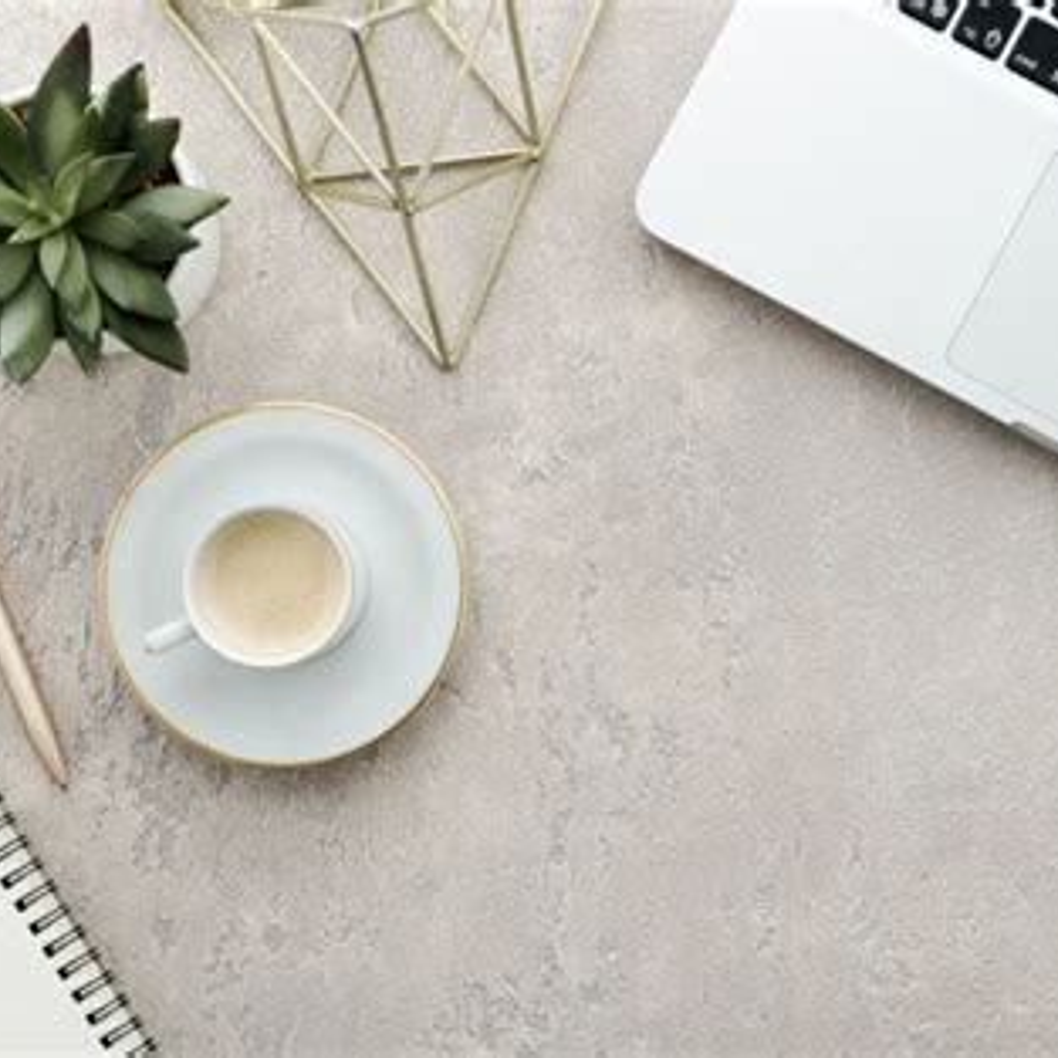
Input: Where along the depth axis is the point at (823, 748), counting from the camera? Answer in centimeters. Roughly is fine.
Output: It's roughly 104 cm from the lens.
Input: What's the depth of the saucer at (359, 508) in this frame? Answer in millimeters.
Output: Depth: 1018 mm.
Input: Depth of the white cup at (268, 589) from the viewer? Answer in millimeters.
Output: About 999 mm.
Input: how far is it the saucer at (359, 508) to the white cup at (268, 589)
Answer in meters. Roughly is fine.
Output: Looks like 0.04 m.
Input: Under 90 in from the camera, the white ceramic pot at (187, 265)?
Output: Yep.
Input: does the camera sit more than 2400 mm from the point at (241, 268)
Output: Nope.
